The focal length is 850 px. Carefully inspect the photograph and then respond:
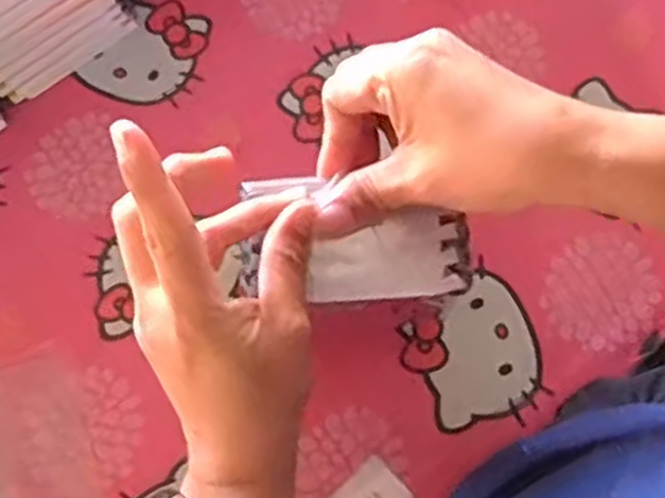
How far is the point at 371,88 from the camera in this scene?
32.7cm

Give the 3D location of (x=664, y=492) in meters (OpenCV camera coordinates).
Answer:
(0.107, 0.078, 0.285)

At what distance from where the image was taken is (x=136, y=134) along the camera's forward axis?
271 millimetres

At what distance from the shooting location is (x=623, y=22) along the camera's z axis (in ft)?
1.706

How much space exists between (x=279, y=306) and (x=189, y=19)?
26.4cm

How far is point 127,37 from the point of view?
1.702 ft

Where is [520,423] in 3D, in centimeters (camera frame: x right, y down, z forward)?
(10.1, 9.3, 47.0)

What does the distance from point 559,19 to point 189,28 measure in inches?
9.14

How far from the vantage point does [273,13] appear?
0.523 meters

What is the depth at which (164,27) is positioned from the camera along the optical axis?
52.1cm

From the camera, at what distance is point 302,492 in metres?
0.464

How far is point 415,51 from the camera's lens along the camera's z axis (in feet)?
1.043

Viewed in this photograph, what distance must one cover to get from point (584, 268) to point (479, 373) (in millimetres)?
86

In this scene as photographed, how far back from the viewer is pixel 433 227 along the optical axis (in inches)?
14.24

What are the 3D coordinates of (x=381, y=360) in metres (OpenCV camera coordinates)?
(0.027, 0.060, 0.476)

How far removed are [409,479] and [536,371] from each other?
0.091 meters

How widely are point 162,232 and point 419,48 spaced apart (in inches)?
4.70

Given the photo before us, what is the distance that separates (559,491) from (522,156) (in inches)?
5.34
